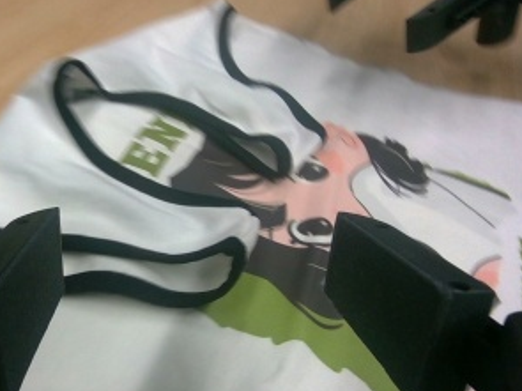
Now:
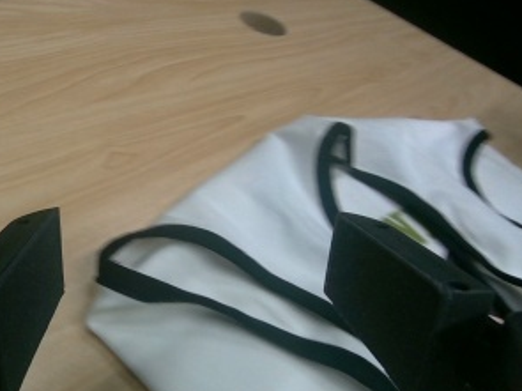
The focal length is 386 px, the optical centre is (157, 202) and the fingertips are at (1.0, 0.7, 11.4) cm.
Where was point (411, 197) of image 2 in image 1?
[163, 99]
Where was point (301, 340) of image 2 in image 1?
[75, 277]
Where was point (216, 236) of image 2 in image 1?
out of view
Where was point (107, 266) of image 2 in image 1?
out of view
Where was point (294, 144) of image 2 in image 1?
[37, 97]
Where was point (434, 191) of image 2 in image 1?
[183, 85]
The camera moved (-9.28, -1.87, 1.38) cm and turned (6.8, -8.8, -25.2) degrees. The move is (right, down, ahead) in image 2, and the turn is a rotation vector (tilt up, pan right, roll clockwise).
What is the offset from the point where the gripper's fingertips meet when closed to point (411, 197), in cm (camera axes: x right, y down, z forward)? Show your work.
Same point in image 1: (163, 99)
Lens distortion: small
Corrected for the turn = (163, 99) rotated by (-6.8, 8.8, 25.2) degrees = (254, 169)
Parallax in x = 254 - 411 = -157 px
Pixels from centre = 254 - 157 = 97 px
Depth = (focal length * move right - pixels from centre * move ahead) / parallax = (386 * (-9.28) - 97 * 1.38) / (-157) = (-3582.08 - 133.86) / (-157) = -3715.94 / (-157) = 23.7 cm
Right of the camera: about 15.8 cm
Down from the camera: about -0.3 cm
From the fingertips = (right, down, depth) - fingertips = (15.8, -0.3, 23.7) - (1.0, 0.7, 11.4) = (14.8, -1.0, 12.3) cm
If I closed now, would that point be between the fingertips? no
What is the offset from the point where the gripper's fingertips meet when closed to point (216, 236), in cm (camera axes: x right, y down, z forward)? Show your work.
Same point in image 1: out of view, so can't triangulate
Depth: about 17.3 cm
Right of the camera = (x - centre x) * depth / focal length = (216 - 157) * 17.3 / 386 = 2.6 cm
Down from the camera = (y - centre y) * depth / focal length = (236 - 202) * 17.3 / 386 = 1.5 cm
From the fingertips = (right, down, depth) - fingertips = (2.6, 1.5, 17.3) - (1.0, 0.7, 11.4) = (1.6, 0.8, 5.9) cm
If I closed now, would that point be between the fingertips? no
